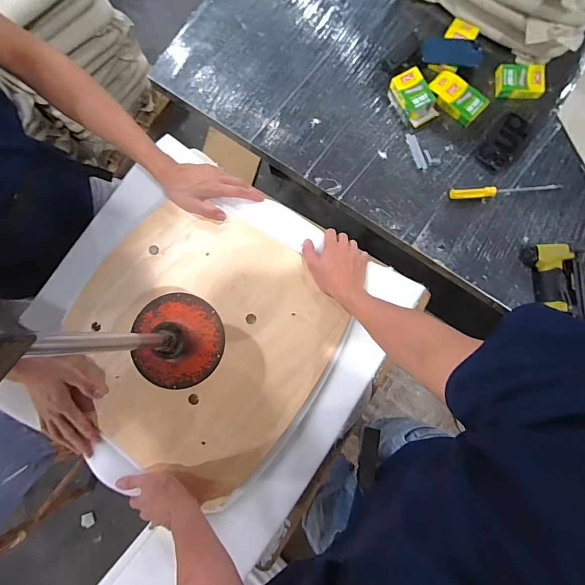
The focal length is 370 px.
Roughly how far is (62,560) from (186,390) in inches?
70.69

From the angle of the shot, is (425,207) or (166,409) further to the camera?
(425,207)

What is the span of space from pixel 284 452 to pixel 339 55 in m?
1.06

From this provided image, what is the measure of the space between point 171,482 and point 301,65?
1098 mm

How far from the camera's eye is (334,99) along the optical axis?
105.0 centimetres

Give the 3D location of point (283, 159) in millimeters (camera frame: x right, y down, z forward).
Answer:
(-26, -373, 1023)

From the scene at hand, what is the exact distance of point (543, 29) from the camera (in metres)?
0.92

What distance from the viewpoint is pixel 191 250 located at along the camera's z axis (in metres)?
0.67

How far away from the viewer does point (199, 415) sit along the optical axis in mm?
638

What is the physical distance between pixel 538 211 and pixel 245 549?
1052 millimetres

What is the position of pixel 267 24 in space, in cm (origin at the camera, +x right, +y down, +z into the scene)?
(-7.5, -78.7, 107.4)

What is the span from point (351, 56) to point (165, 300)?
92.2 cm

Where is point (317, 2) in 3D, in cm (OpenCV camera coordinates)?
(7.5, -86.2, 108.6)

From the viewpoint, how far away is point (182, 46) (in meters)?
1.08

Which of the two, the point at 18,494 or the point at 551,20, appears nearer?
the point at 551,20

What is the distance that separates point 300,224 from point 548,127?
2.710 feet

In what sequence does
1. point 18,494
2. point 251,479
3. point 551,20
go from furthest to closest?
point 18,494 → point 551,20 → point 251,479

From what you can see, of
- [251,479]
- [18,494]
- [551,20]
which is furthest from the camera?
[18,494]

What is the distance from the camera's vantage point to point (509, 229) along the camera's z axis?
0.99 meters

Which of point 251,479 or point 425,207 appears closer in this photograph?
point 251,479

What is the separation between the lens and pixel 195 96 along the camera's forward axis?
1.05m

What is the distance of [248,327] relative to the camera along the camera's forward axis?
644 mm

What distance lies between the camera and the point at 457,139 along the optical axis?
1.02 meters
